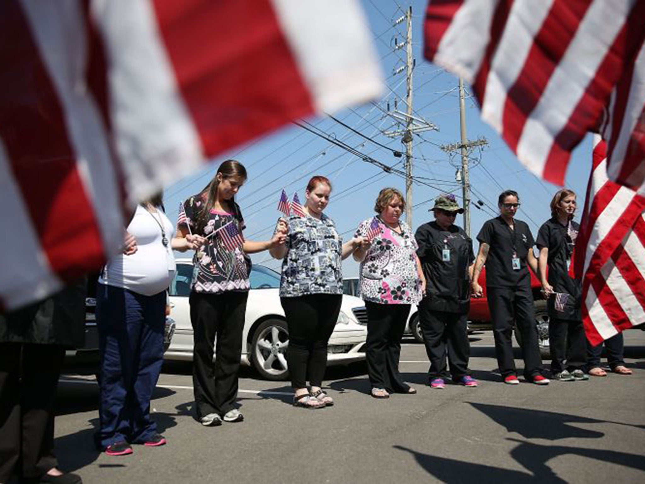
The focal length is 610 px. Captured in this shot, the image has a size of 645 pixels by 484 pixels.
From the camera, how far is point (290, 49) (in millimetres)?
1168

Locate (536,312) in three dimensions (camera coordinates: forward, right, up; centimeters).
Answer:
(858, 300, -99)

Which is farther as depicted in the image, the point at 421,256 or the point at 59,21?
the point at 421,256

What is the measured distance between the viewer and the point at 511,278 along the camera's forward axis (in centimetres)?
673

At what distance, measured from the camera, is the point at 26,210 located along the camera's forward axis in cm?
128

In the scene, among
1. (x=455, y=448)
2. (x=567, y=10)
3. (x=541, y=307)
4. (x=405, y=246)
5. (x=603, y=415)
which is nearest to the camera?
(x=567, y=10)

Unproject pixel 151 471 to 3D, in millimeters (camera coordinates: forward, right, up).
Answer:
(3545, -989, -1330)

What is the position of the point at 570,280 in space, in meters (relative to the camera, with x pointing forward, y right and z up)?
(6.85, 2.77, -0.43)

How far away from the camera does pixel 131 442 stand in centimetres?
418

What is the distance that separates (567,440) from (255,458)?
2.04 m

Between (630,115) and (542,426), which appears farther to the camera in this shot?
(542,426)

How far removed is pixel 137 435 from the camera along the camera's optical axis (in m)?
4.18

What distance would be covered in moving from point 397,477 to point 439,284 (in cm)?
341

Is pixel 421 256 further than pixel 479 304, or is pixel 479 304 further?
pixel 479 304

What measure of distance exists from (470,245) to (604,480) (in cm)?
382

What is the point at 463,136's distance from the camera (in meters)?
35.3

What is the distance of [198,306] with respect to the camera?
15.5ft

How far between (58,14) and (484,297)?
488 inches

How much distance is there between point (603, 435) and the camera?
410 centimetres

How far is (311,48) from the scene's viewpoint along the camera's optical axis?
116 cm

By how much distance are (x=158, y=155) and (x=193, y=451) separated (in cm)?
321

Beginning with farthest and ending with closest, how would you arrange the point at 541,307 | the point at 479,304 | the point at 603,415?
the point at 479,304 > the point at 541,307 > the point at 603,415

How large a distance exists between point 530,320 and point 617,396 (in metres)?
1.34
